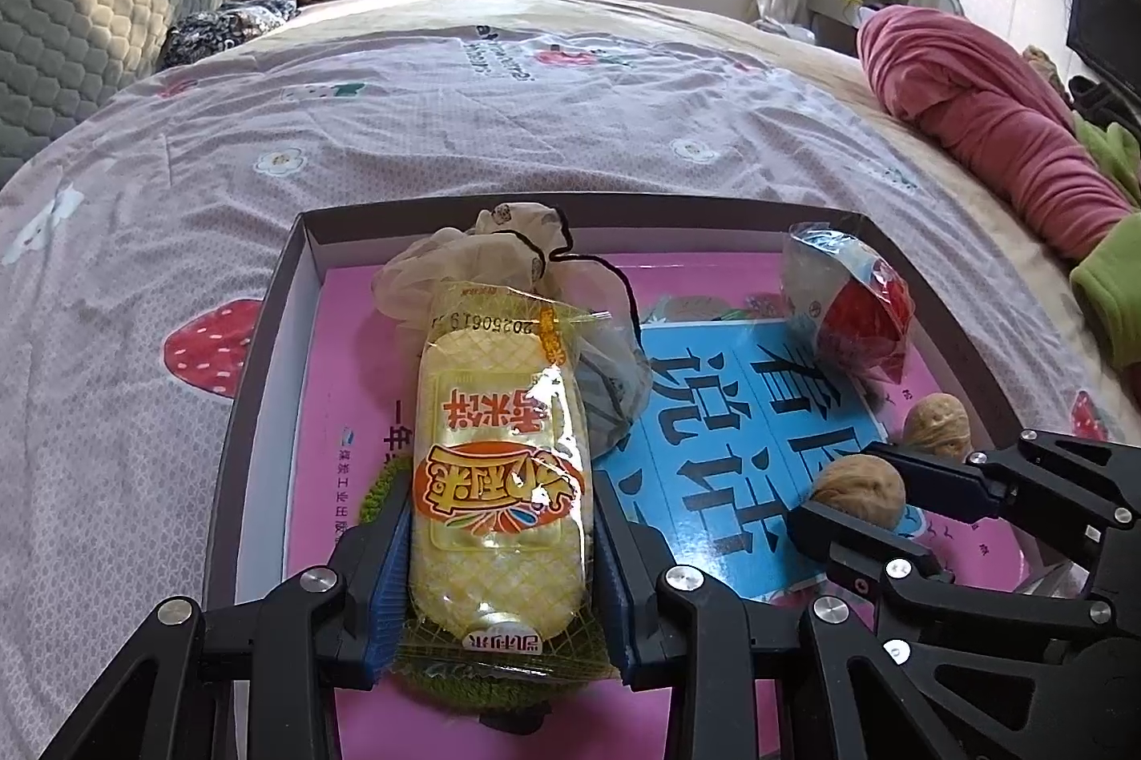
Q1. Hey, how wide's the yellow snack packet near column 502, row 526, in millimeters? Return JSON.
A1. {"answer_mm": 38}

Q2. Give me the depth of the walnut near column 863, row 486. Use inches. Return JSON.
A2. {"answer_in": 4.8}

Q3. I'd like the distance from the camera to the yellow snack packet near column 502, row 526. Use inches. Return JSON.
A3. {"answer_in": 3.8}

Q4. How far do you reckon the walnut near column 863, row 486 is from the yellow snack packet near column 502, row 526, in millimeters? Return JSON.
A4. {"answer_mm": 115}

